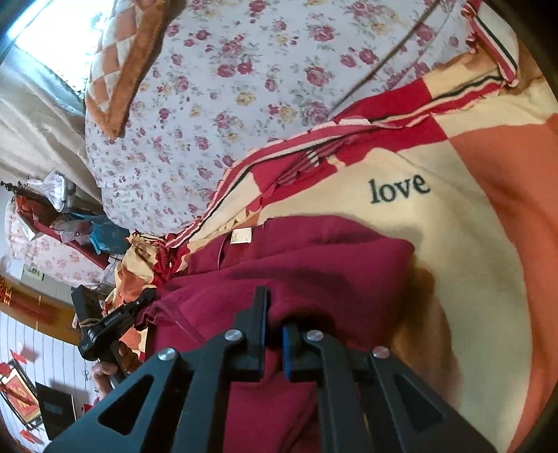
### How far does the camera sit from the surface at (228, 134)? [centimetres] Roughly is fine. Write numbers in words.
Thirty centimetres

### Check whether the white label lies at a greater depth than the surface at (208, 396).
Yes

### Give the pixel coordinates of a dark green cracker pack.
Dark green cracker pack not found

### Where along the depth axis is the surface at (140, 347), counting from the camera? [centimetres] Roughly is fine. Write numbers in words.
Forty-nine centimetres

